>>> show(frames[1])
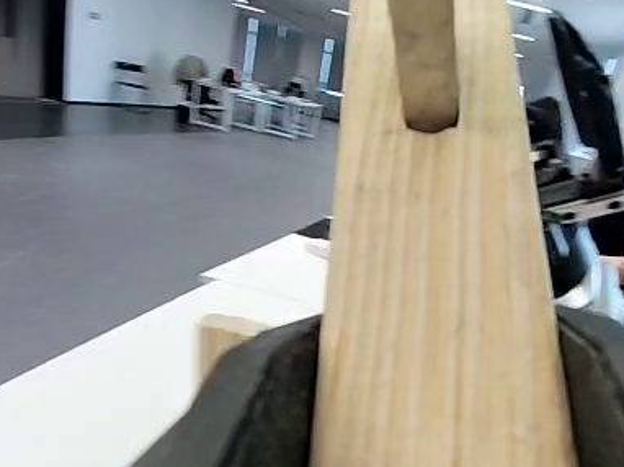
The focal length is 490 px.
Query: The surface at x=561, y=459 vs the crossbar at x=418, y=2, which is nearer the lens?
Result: The surface at x=561, y=459.
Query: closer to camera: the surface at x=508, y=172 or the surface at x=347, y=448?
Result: The surface at x=347, y=448.
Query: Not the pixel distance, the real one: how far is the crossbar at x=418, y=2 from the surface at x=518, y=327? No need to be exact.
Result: Approx. 6 centimeters.
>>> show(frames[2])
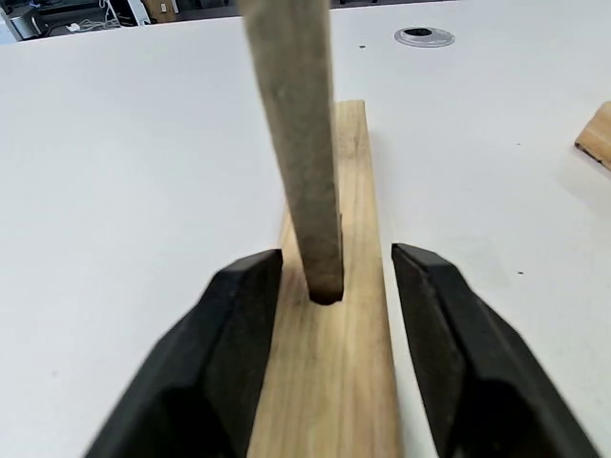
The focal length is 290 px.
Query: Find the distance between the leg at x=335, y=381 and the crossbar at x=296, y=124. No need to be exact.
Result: Approx. 7 centimeters.
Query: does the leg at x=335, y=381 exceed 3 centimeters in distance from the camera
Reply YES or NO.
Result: YES.
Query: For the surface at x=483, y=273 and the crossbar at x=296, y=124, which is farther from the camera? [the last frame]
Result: The surface at x=483, y=273.
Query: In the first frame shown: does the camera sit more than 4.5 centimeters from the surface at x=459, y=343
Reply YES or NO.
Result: YES.
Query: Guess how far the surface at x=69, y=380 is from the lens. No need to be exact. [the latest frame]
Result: Approx. 12 centimeters.
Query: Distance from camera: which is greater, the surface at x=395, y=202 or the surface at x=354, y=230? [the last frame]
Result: The surface at x=395, y=202.
